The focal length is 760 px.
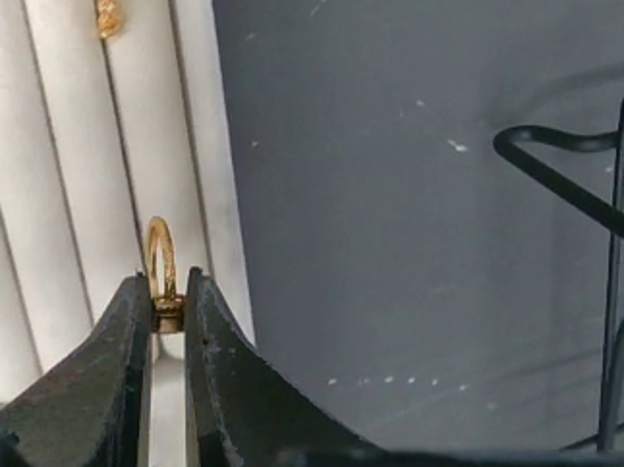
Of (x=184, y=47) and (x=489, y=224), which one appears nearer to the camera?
(x=184, y=47)

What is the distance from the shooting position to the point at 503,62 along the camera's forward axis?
21.6 cm

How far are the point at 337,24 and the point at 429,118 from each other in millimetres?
40

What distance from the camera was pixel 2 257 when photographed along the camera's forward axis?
0.169 metres

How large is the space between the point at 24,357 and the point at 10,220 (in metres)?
0.037

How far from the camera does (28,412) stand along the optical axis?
8.0 centimetres

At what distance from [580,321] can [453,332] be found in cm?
4.8

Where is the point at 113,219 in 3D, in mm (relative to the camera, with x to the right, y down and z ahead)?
(-47, -3, 175)

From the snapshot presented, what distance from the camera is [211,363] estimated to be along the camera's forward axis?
0.099 metres

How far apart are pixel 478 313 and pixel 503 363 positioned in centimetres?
2.5

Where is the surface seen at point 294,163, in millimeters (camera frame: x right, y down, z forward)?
(-5, -19, 204)

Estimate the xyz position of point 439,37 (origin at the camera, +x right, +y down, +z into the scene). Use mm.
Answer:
(33, -52, 205)

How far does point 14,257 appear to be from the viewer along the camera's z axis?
0.170 meters

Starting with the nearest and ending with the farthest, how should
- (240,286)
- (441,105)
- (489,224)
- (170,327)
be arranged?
(170,327)
(240,286)
(441,105)
(489,224)

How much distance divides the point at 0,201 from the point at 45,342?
3.9cm

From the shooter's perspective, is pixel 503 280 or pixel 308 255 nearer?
pixel 308 255

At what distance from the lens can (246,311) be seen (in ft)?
0.614

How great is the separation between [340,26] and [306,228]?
0.184 feet

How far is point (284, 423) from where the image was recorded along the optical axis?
3.22 inches

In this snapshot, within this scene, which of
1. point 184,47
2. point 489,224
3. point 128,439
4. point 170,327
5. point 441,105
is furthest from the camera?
point 489,224

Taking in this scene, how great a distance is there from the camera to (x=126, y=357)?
99 mm

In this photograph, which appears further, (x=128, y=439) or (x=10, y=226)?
(x=10, y=226)

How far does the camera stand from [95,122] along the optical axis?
16.4 centimetres
